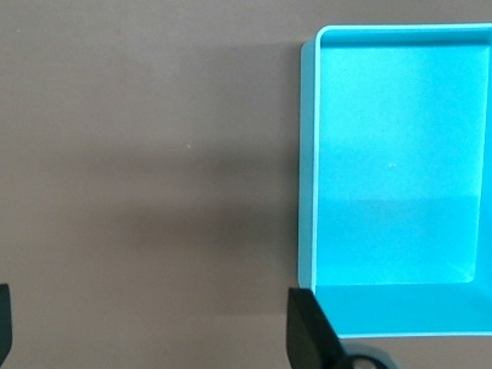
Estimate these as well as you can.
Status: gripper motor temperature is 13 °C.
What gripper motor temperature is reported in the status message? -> The reported gripper motor temperature is 13 °C.
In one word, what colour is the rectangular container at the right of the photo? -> Blue
State whether the bin at (309,163) appears left or right of the gripper. -> Compared with the jaws, the bin at (309,163) is off to the right.
How far must you still advance to be level with the bin at (309,163), in metres? No need to be exact. -> In the gripper's forward direction, the gap from the tips to the bin at (309,163) measures 0.34 meters.
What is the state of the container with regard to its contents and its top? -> Empty and open at the top
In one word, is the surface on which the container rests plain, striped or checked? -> Plain
